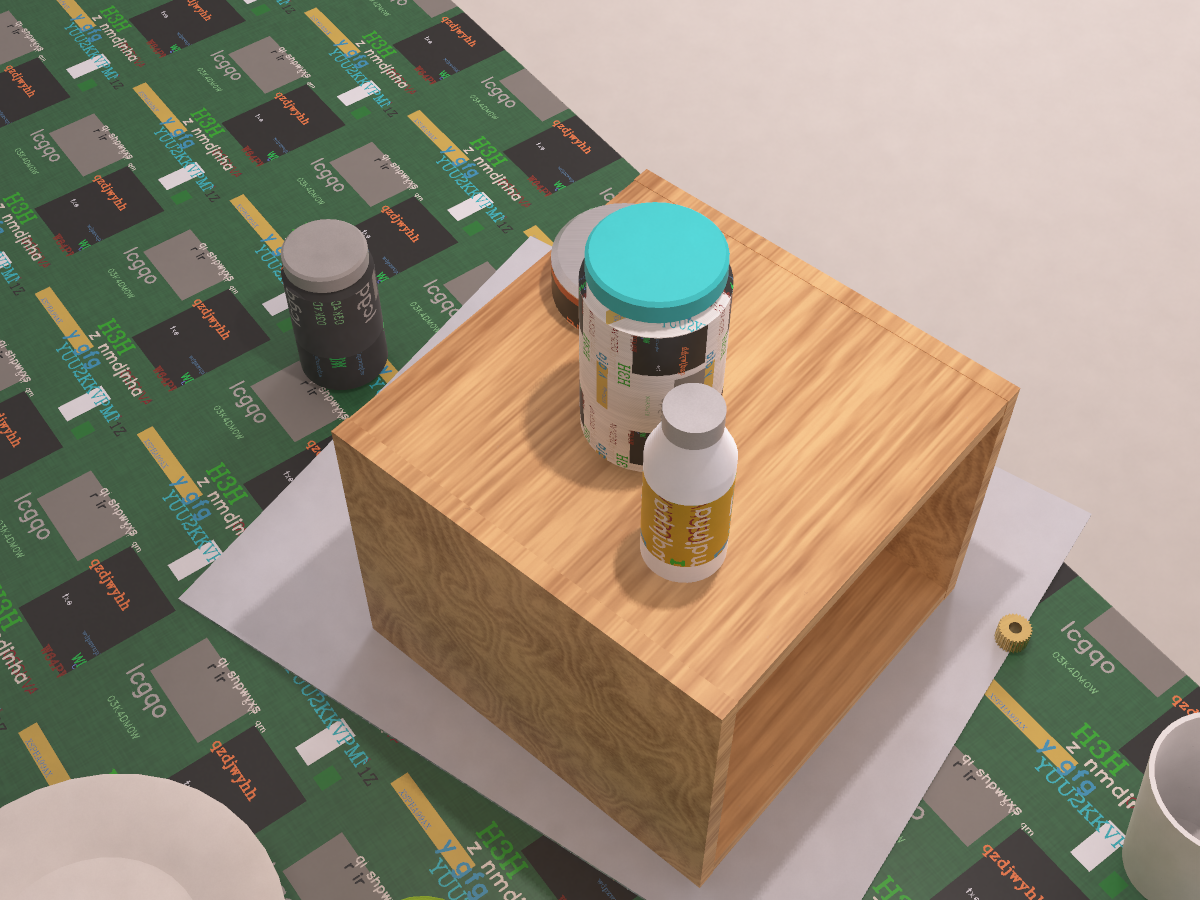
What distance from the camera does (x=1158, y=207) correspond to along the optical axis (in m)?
2.285

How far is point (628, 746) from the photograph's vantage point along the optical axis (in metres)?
0.895

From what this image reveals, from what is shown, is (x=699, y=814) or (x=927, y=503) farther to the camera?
(x=927, y=503)

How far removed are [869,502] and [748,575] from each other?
81mm

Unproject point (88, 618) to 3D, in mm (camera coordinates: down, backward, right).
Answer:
(111, -1072, -336)

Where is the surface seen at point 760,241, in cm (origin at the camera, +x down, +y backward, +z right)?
(-12.6, -98.4, 9.7)

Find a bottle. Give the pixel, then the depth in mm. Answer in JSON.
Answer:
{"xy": [688, 486], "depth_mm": 773}

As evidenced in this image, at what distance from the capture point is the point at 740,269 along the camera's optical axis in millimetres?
971

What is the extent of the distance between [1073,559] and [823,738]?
101.2 centimetres

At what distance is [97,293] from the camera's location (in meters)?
1.245

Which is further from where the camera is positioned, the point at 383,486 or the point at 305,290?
the point at 305,290

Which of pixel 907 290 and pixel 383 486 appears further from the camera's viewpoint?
pixel 907 290

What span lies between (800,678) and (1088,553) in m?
1.014

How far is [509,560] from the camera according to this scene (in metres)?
0.846

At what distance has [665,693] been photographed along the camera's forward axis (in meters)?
0.817

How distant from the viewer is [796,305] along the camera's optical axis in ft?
3.130

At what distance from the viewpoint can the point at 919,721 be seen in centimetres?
102.6

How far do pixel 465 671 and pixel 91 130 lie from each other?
636 mm
